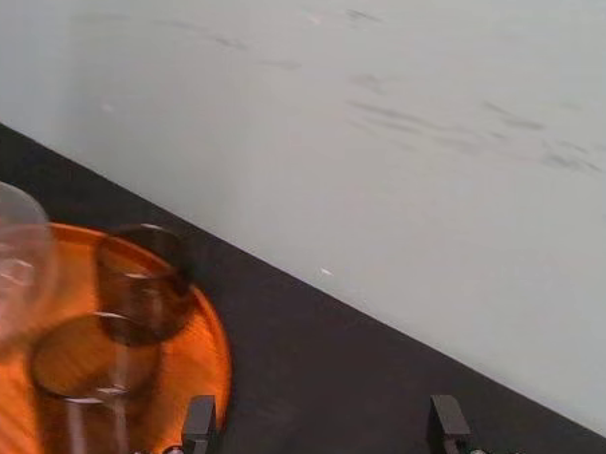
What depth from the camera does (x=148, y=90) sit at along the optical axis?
53.5cm

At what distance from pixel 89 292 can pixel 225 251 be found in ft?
0.453

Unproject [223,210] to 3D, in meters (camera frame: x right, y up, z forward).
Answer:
(-0.078, 0.015, 0.521)

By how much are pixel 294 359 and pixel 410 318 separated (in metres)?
0.112

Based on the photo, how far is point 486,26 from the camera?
0.342 m

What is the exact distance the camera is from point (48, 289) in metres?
0.357

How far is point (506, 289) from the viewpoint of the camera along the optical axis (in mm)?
382

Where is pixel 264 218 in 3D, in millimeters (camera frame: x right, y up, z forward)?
(-36, 7, 494)

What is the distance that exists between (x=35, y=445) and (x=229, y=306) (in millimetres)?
179

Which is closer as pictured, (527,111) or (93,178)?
(527,111)

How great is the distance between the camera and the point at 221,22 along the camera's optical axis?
45.8 centimetres

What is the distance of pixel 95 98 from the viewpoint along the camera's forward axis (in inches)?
23.10

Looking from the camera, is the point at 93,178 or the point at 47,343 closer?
the point at 47,343

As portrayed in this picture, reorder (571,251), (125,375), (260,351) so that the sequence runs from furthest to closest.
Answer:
(260,351)
(571,251)
(125,375)

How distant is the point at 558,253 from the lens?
35.5 cm

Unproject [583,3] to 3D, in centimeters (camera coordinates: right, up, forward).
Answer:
(16.3, 12.9, 30.9)

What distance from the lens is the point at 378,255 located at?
0.435m

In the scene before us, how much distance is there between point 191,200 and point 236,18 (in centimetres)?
18.5

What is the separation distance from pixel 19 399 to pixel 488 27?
1.208 ft

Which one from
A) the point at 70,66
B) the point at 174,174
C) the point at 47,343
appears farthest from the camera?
the point at 70,66

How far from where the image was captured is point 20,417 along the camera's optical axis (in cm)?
29.5

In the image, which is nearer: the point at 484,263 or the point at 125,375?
the point at 125,375

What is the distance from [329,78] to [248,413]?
0.255 m
